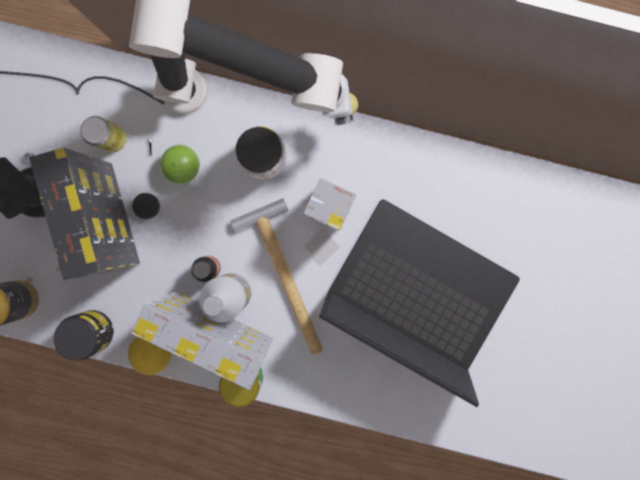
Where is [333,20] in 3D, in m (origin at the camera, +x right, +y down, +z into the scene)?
(0.025, -0.413, 1.545)

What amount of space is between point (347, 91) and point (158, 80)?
345mm

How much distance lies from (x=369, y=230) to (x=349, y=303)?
0.145 meters

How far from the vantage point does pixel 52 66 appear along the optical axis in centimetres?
158.2

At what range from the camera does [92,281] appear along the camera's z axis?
5.205 feet

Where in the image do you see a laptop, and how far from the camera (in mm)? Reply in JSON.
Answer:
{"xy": [419, 298], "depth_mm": 1573}

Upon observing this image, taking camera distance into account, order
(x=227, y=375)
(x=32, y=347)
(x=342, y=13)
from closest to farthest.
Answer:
(x=227, y=375) < (x=342, y=13) < (x=32, y=347)

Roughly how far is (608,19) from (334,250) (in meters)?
0.653

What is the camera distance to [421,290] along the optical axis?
157.4 cm

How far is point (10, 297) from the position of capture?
1449mm

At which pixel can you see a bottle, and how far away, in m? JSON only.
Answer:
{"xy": [225, 296], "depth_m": 1.350}

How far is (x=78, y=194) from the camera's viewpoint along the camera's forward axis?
1.293 meters

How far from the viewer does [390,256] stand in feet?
5.160

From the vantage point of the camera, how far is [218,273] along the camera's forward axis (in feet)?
5.136

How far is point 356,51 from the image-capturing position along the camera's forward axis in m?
1.750

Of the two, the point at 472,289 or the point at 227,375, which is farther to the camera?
the point at 472,289

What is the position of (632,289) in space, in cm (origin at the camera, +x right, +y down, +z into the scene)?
(60.3, 9.6, 158.6)

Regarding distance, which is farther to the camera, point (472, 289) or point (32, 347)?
point (32, 347)

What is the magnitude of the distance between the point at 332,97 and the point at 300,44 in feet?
2.249
